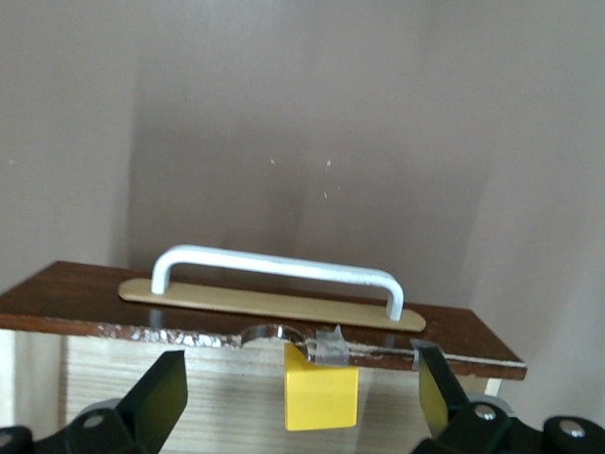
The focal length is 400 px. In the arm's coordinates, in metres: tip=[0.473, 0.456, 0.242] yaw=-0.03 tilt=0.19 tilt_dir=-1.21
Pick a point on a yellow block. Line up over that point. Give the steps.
Yellow block: at (321, 394)
Going straight down, the gripper lands at: (300, 263)
Error right in the image ≈ 0.011 m
Error up in the image ≈ -0.082 m
Image right, in the arm's axes = (cos(yaw), sin(yaw)) = (cos(-0.03), sin(-0.03)) = (1.000, -0.030)
Image up, in the arm's axes = (-sin(yaw), cos(yaw)) = (0.030, 1.000)
Move = error right × image right + error up × image up = 0.011 × (1.000, -0.030) + (-0.082) × (0.030, 1.000) = (0.009, -0.082) m
Target = tip + move = (0.473, 0.456) + (0.009, -0.082) = (0.482, 0.374) m
Length of the move = √(0.009² + (-0.082)²) = 0.082 m
Already lined up (within 0.02 m)? 0.082 ≥ 0.02, so no
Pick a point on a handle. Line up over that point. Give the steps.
Handle: at (182, 254)
Going straight down, the gripper lands at: (300, 263)
Error right in the image ≈ -0.072 m
Error up in the image ≈ 0.011 m
Image right, in the arm's axes = (cos(yaw), sin(yaw)) = (cos(-0.03), sin(-0.03)) = (1.000, -0.030)
Image up, in the arm's axes = (-sin(yaw), cos(yaw)) = (0.030, 1.000)
Move = error right × image right + error up × image up = -0.072 × (1.000, -0.030) + 0.011 × (0.030, 1.000) = (-0.072, 0.013) m
Target = tip + move = (0.473, 0.456) + (-0.072, 0.013) = (0.401, 0.469) m
Length of the move = √((-0.072)² + 0.013²) = 0.073 m
Already lined up (within 0.02 m)? 0.073 ≥ 0.02, so no
